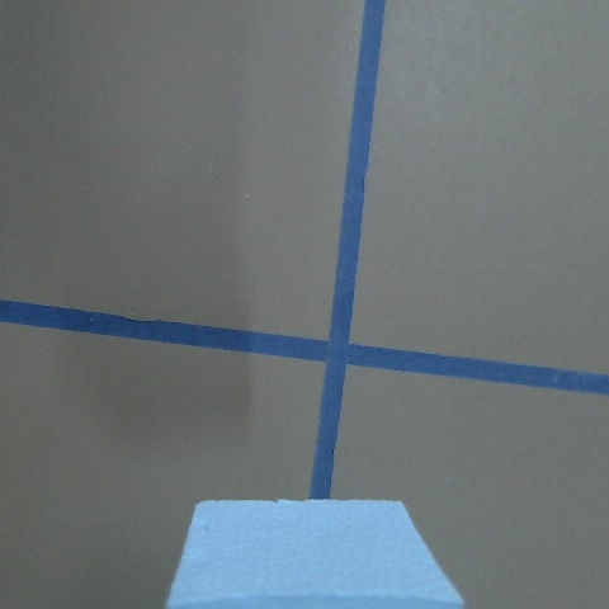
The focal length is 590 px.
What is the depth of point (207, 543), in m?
0.131
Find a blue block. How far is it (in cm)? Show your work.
Location: (368, 574)
Edges: (183, 554), (429, 554)
Size in pixels = 429 - 183 = 246 px
Real size ≈ 5.4 cm
Distance = focal length * real size / size in pixels = 590 * 5.4 / 246 = 13.0 cm
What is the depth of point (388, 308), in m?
0.254
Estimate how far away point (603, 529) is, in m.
0.260
